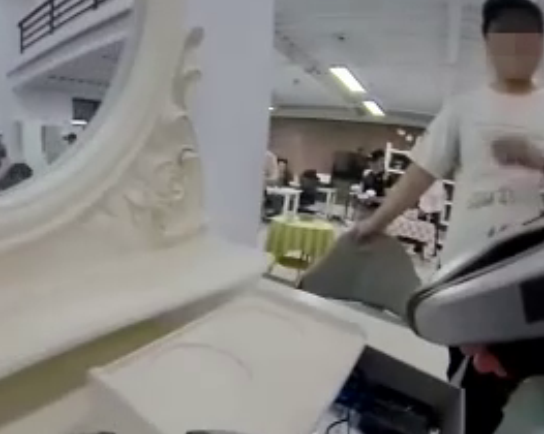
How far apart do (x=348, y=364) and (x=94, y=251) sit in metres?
0.295

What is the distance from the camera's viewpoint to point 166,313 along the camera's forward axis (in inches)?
11.48

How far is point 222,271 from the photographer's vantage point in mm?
396

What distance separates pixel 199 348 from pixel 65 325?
11.8 centimetres

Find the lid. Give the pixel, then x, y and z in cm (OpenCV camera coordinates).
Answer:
(226, 373), at (-2.8, 11.9, 22.3)

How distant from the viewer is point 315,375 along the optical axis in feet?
0.820

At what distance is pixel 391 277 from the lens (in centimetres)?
114.0

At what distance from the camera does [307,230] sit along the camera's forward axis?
2829 millimetres

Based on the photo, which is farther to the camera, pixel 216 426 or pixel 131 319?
pixel 131 319

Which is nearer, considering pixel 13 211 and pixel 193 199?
pixel 13 211

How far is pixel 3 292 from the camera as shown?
213 mm

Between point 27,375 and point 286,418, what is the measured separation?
0.258 metres

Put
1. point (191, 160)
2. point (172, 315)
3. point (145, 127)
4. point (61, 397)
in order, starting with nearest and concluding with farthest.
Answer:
point (61, 397) → point (172, 315) → point (145, 127) → point (191, 160)

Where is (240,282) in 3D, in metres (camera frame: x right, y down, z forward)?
(-0.035, 0.079, 0.384)

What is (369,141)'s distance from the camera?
4869 millimetres

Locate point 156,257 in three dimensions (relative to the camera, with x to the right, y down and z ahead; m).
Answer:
(-0.153, 0.052, 0.402)

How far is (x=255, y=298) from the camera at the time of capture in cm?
36.0

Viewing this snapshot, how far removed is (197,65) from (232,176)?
24.4cm
